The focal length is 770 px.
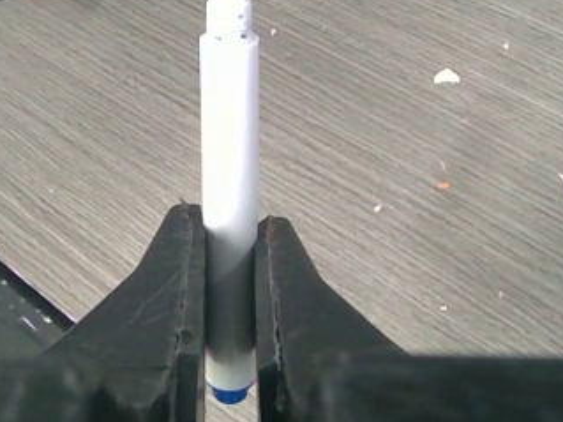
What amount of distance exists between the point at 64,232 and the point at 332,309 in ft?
1.022

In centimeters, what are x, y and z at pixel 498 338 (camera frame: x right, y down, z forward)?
(8.7, 5.0, 31.5)

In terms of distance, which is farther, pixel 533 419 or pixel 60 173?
pixel 60 173

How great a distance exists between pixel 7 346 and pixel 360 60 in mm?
230

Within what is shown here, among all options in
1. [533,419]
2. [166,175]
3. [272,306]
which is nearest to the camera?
[533,419]

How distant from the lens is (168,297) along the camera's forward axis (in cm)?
10.1

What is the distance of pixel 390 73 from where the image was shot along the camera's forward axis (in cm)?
33.2

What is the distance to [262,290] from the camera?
0.113 m

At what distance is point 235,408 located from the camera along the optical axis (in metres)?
0.354

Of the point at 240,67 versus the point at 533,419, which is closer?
the point at 533,419

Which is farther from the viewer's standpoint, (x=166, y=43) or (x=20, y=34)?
(x=20, y=34)

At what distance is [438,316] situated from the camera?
0.323m

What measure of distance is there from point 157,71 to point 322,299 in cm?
28.9

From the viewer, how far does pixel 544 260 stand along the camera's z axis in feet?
1.017

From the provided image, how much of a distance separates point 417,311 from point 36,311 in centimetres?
19.2

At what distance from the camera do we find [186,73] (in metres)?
0.365

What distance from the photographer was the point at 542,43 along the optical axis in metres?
0.311

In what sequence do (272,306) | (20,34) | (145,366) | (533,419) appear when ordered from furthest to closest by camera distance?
(20,34), (272,306), (145,366), (533,419)

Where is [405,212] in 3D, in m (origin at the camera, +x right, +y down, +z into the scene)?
(0.052, 0.000, 0.329)

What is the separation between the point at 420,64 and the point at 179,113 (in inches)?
4.60

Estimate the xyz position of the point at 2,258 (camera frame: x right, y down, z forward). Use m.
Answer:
(-0.146, 0.025, 0.397)

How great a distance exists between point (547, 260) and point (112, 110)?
21.4cm

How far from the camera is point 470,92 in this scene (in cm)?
32.1
